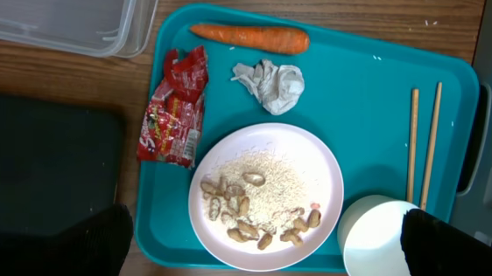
Operator: From the camera's view, to catch the red wrapper before it topples sideways into the orange carrot, put the support on its right or left side?
Robot: Right.
Operator: As the camera sees it, on which side, left or right, is the orange carrot free to be touched without a sideways swipe also catching the red wrapper?
Robot: Right.
Operator: If the hand sits mid-frame, which side of it, left or right, has more room to spare because of the white bowl at (369, 231)?
Robot: Left.
